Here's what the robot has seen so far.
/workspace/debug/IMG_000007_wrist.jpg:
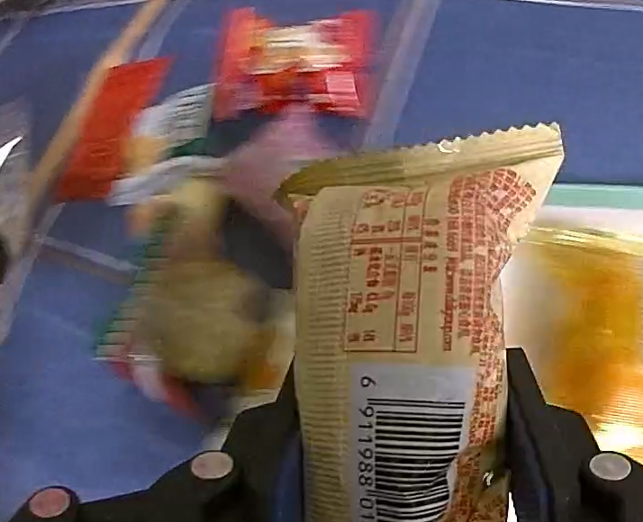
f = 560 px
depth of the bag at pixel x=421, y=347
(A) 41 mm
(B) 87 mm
(B)
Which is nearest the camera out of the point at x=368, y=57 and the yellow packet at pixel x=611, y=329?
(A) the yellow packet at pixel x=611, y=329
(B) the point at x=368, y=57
(A)
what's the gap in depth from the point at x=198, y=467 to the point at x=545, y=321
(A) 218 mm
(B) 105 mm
(B)
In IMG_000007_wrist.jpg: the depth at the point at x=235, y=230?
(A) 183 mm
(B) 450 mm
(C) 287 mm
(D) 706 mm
(C)
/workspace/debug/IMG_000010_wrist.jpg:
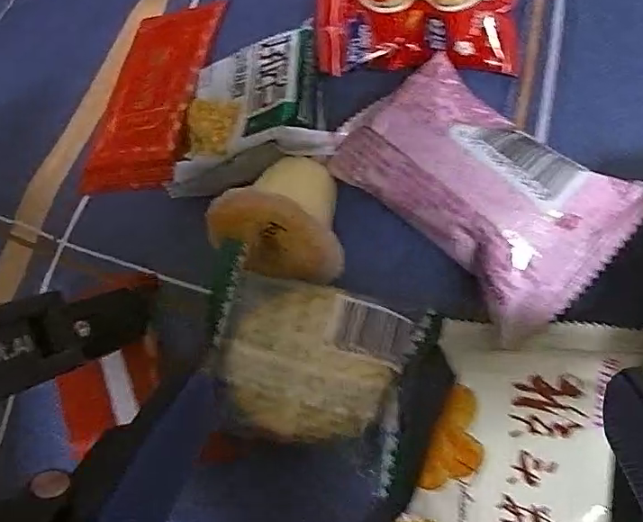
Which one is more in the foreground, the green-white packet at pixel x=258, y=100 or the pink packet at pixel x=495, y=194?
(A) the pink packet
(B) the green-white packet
(A)
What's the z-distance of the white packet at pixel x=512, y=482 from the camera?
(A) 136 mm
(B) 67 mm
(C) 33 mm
(A)
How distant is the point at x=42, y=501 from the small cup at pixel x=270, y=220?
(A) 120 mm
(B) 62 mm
(A)
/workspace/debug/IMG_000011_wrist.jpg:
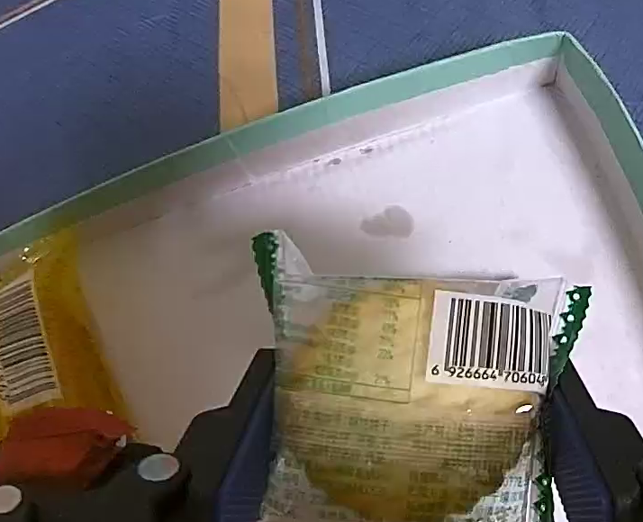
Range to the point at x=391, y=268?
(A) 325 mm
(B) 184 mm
(B)
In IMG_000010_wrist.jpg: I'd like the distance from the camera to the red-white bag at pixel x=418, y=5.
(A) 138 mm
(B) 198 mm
(B)
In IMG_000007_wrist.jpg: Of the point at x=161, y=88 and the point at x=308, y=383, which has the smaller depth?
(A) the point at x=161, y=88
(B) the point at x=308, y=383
(B)
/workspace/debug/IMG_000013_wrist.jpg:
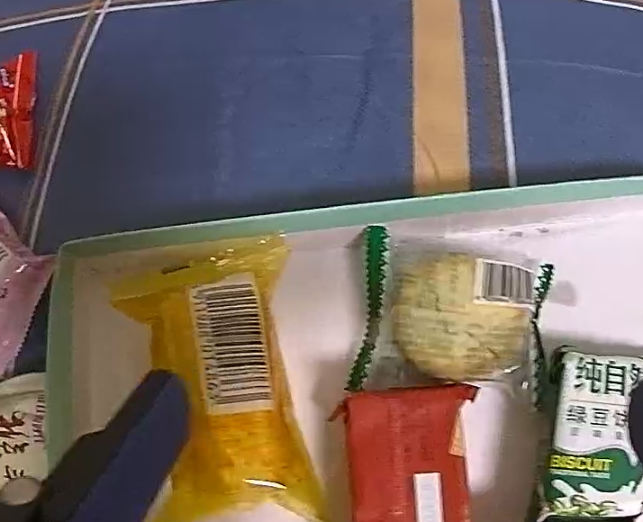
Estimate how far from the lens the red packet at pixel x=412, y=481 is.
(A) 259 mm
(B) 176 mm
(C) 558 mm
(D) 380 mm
(B)
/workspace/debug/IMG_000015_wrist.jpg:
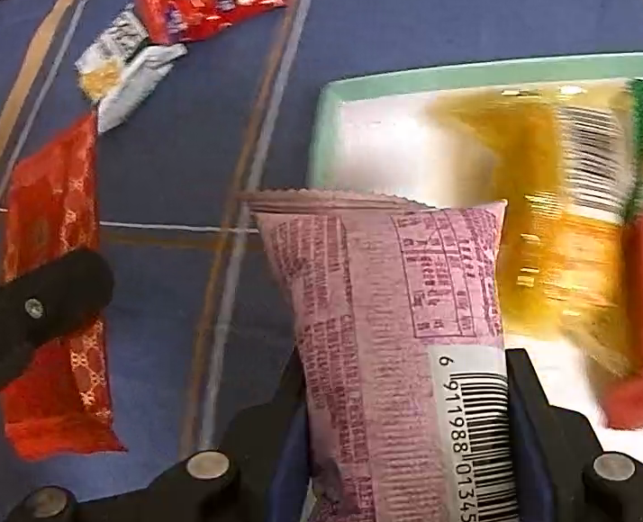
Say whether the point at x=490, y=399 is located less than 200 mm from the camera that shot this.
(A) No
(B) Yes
(B)
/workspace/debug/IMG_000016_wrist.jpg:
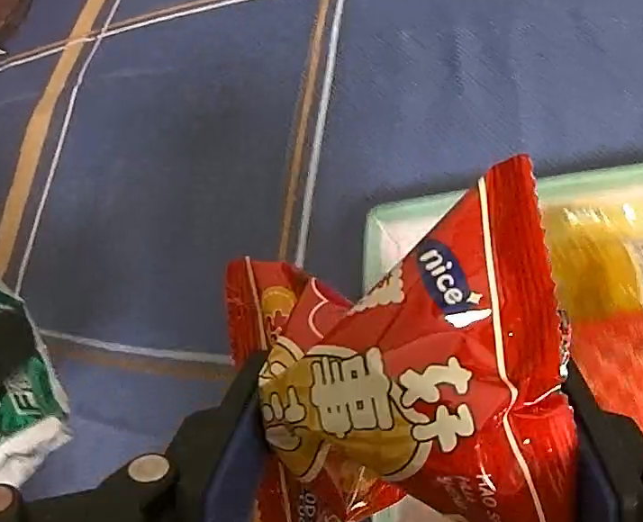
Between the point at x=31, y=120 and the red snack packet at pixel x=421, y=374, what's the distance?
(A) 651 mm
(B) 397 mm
(B)
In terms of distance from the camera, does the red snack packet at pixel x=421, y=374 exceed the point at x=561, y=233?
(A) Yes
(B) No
(B)
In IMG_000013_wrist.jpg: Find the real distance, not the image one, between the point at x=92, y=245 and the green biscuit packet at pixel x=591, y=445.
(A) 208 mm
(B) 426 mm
(A)
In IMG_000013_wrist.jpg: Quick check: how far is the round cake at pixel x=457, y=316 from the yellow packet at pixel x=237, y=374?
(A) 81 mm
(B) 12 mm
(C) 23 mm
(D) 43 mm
(A)
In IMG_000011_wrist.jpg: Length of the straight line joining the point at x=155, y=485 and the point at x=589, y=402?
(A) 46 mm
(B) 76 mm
(B)
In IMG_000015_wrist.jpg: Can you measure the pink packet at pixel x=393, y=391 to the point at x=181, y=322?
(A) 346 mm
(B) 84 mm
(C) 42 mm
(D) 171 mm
(D)
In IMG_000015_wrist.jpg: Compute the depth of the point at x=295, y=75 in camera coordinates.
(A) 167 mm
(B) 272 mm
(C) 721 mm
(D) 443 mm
(B)
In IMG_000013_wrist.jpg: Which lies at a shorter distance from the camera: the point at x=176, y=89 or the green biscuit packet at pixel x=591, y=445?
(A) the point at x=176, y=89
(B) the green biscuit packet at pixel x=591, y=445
(B)
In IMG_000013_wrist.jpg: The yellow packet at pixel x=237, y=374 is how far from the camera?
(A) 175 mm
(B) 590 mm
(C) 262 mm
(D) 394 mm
(A)
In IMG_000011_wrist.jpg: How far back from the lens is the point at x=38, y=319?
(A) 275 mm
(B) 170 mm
(B)
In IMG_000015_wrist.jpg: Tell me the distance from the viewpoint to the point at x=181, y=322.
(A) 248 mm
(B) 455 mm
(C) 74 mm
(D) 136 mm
(A)
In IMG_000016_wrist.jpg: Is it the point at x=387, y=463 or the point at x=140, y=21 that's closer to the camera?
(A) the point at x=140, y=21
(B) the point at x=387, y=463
(B)
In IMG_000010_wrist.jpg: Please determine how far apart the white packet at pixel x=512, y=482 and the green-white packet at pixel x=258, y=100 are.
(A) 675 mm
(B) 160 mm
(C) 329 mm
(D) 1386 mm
(B)
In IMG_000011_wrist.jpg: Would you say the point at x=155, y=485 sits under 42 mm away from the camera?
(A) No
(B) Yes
(A)
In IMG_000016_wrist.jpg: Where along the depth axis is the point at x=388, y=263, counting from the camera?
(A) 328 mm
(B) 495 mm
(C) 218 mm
(C)
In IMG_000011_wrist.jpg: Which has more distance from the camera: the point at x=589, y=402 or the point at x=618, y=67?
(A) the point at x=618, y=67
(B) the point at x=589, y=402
(A)
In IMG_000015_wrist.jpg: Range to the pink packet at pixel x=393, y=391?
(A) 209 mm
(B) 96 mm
(B)
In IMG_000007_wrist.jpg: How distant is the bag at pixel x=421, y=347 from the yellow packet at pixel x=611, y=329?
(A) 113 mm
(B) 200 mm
(A)
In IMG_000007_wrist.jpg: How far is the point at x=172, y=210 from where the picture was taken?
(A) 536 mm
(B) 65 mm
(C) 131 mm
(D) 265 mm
(D)
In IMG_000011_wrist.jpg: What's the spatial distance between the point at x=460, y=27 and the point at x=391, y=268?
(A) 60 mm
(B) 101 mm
(B)
